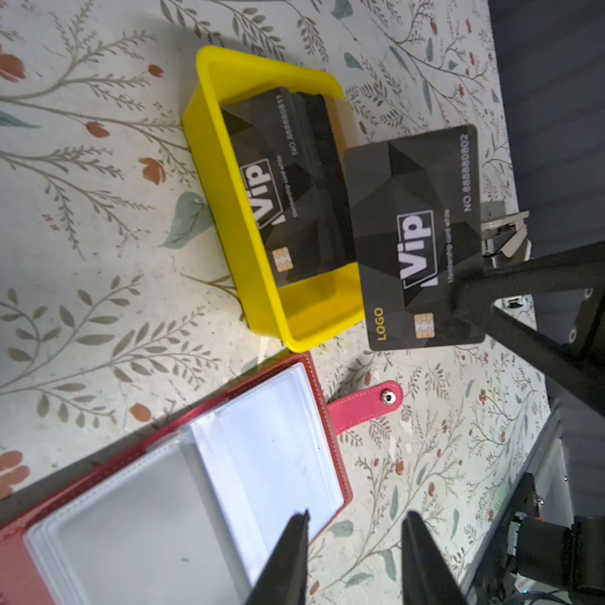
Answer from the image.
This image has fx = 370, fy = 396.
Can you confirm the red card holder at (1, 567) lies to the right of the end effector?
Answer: no
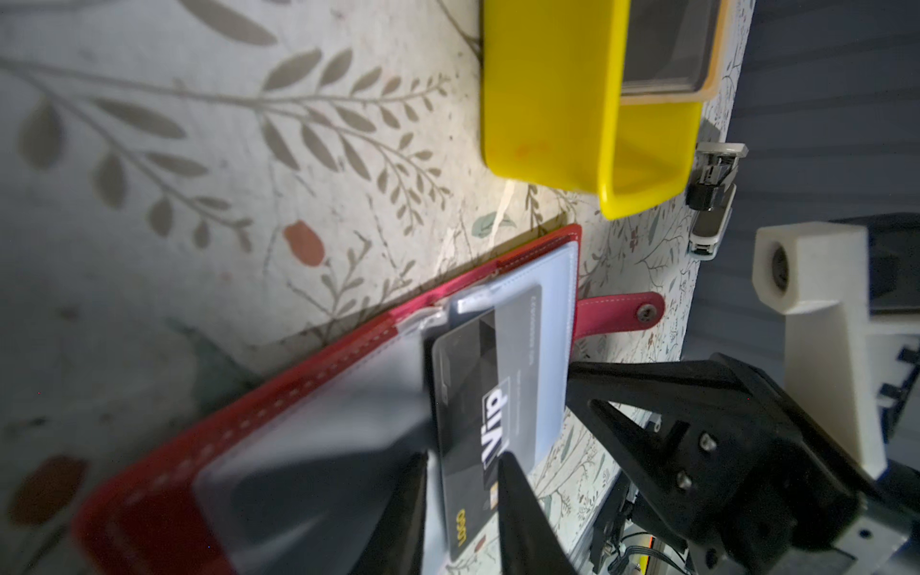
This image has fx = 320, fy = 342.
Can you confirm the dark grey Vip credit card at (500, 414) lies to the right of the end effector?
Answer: yes
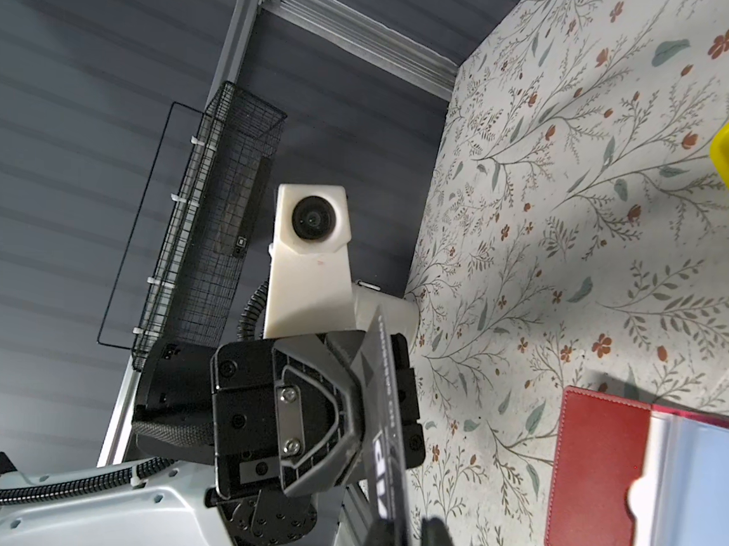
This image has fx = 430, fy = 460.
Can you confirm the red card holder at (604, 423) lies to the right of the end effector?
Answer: yes
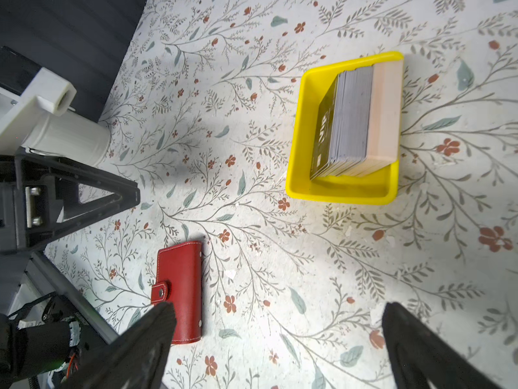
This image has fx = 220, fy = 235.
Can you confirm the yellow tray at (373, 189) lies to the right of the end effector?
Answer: yes
